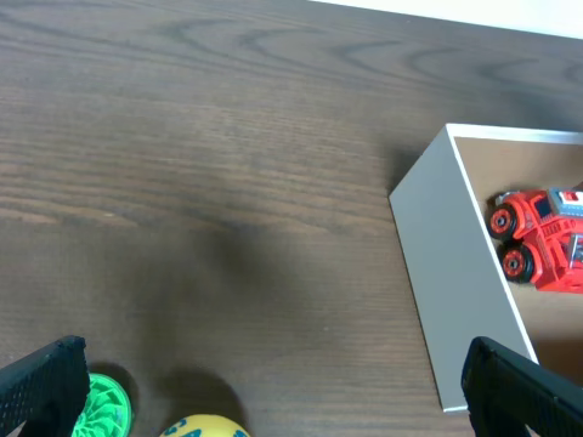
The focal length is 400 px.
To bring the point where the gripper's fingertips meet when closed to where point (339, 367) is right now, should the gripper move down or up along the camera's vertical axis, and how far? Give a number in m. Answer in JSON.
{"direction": "down", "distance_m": 0.075}

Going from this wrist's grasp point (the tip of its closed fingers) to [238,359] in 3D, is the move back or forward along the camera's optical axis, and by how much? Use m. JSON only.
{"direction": "forward", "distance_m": 0.183}

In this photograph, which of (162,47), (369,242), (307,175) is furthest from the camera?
(162,47)

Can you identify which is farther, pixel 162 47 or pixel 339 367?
pixel 162 47

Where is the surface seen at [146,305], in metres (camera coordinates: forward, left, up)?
(0.282, 0.106, -0.063)

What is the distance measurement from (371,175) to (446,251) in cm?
12.4

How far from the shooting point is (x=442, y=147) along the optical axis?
299 mm

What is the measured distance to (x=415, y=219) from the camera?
1.087ft

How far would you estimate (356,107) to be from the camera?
1.418 feet

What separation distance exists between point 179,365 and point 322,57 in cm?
36.7

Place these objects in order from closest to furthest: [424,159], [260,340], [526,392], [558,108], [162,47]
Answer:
[526,392] → [260,340] → [424,159] → [162,47] → [558,108]

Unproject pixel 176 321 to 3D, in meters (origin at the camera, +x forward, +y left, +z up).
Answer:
(0.281, 0.083, -0.074)

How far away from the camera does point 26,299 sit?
0.265 meters

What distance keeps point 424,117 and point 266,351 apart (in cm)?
31.3

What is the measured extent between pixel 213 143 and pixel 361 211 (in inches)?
5.95

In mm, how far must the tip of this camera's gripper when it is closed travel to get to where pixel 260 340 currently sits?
201

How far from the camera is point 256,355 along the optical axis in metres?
0.282

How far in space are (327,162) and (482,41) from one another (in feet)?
1.101

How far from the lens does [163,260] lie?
30.1 cm

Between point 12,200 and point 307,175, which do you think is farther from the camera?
point 307,175

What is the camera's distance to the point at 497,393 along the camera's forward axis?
87mm

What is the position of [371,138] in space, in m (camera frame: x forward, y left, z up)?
(0.414, -0.082, 0.082)

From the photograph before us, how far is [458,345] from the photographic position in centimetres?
27.5

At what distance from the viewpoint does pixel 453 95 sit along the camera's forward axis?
478 millimetres

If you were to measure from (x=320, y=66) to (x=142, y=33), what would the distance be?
0.200 metres

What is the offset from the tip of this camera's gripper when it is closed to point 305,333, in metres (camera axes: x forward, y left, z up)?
(0.203, -0.016, -0.052)

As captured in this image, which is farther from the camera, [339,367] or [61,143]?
[61,143]
